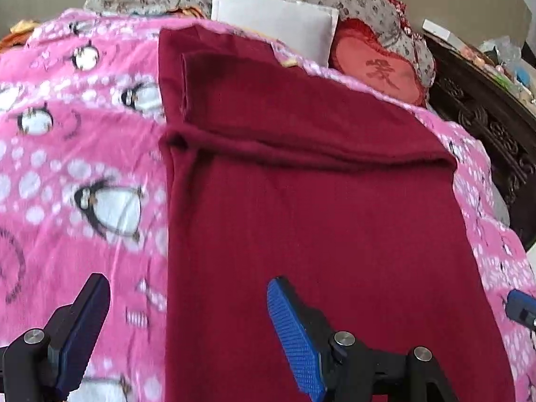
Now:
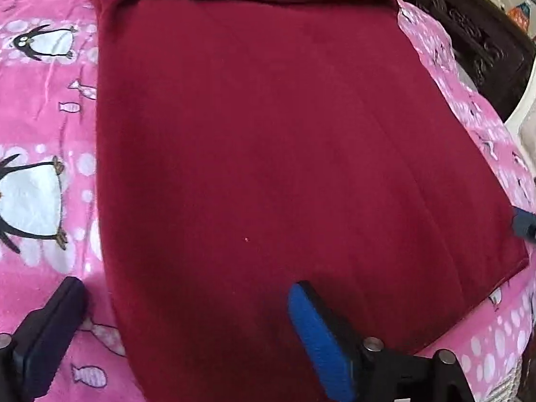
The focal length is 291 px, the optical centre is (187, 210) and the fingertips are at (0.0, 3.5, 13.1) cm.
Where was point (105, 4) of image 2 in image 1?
[177, 165]
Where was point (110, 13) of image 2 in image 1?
[182, 182]
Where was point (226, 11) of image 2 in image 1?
[295, 185]
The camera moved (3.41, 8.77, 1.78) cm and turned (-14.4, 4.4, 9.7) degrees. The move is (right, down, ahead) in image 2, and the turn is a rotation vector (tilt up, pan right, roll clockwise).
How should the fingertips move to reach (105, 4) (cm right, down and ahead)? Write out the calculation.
In image 1: (177, 165)
Lens distortion: too large to triangulate
Estimated depth ≈ 19.1 cm
Right of the camera ≈ -6.9 cm
Down from the camera ≈ -17.2 cm
Offset = (right, down, depth) - fingertips = (-6.9, -17.2, 19.1) - (0.0, 3.5, 13.1) = (-6.9, -20.7, 6.0) cm
Between the fingers? no
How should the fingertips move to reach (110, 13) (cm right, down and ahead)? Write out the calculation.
In image 1: (182, 182)
Lens distortion: too large to triangulate
Estimated depth ≈ 18.8 cm
Right of the camera ≈ -6.1 cm
Down from the camera ≈ -15.7 cm
Offset = (right, down, depth) - fingertips = (-6.1, -15.7, 18.8) - (0.0, 3.5, 13.1) = (-6.1, -19.2, 5.7) cm
Between the fingers? no
